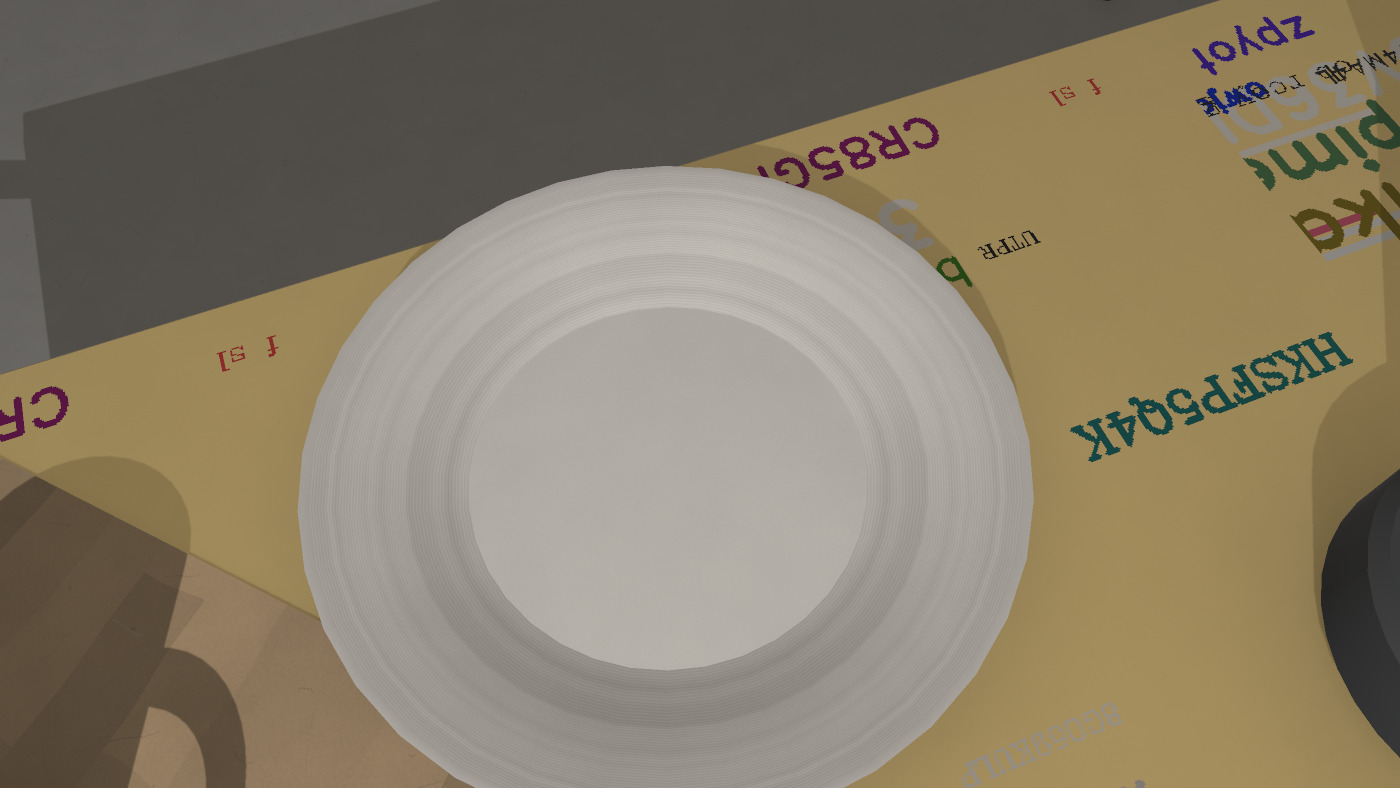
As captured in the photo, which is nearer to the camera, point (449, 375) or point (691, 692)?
point (691, 692)

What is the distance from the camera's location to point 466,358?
0.37 metres

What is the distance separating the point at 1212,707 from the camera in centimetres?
32.0

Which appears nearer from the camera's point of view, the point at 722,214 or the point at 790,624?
the point at 790,624

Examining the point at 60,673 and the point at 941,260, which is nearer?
the point at 60,673

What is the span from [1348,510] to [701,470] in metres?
0.20

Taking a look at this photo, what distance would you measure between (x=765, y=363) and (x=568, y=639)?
11.2cm

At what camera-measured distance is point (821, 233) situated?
1.247 feet

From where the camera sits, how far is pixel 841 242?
1.240 ft

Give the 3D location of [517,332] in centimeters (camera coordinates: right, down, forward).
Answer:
(-6.1, -2.1, 37.5)

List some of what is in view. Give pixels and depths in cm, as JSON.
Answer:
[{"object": "plate", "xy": [665, 490], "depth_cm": 35.0}]

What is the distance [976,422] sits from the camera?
34.5 cm

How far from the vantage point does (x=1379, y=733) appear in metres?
0.31

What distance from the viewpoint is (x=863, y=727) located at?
299 millimetres

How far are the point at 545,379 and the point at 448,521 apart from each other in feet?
0.19

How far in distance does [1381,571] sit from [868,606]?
0.456 ft

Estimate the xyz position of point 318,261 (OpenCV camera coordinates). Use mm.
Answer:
(-494, -172, 1444)

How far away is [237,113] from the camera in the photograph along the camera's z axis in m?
1.57
